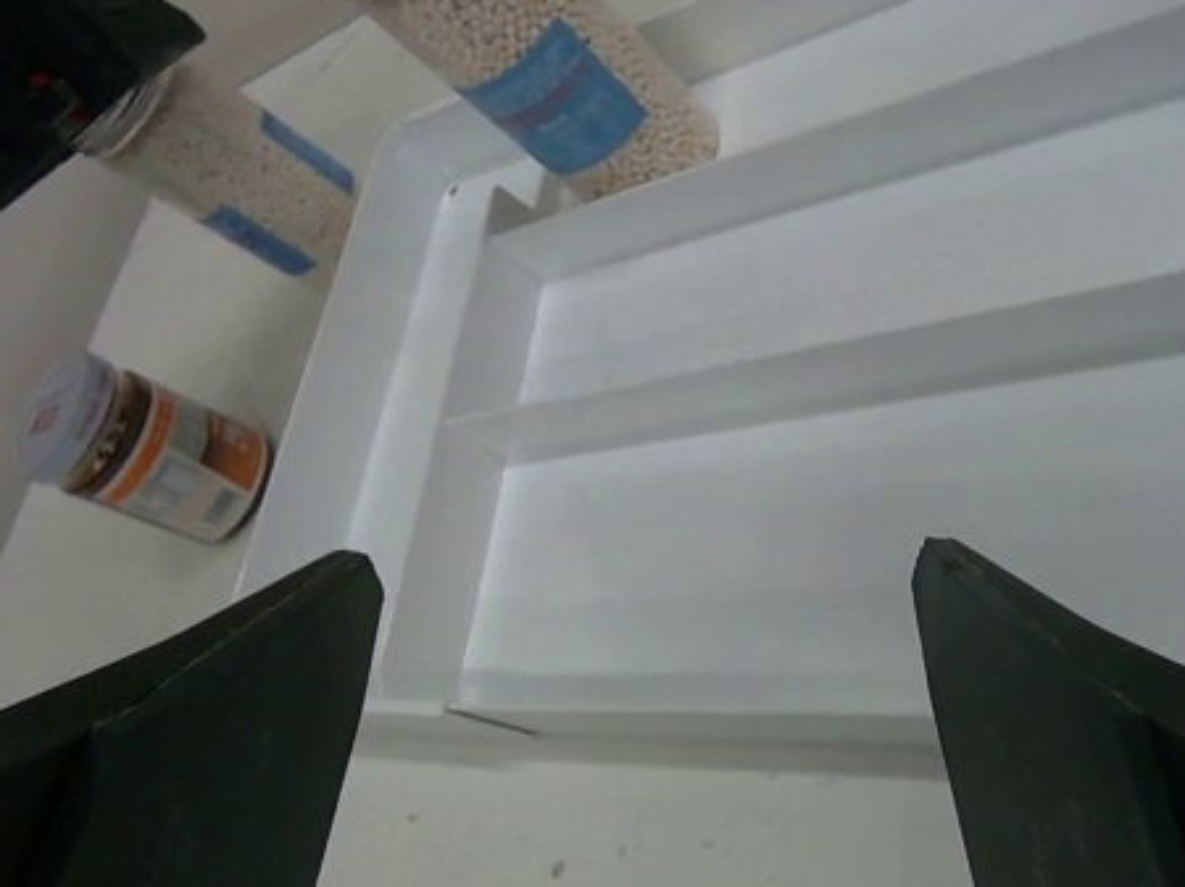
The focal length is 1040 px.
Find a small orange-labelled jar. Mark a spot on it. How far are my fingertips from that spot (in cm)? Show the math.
Where the fingertips would meet: at (644, 567), depth ≈ 14.9 cm
Small orange-labelled jar: at (151, 448), depth ≈ 45.3 cm
Forward = object depth − fingertip depth = 45.3 − 14.9 = 30.4 cm
Right of the fingertips ≈ -22.7 cm
Down from the fingertips ≈ -1.2 cm
Total distance = √(forward² + right² + down²) = √(30.4² + (-22.7)² + (-1.2)²) = 38.0 cm
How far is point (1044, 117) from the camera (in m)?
0.304
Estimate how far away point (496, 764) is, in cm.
33.9
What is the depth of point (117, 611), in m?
0.539
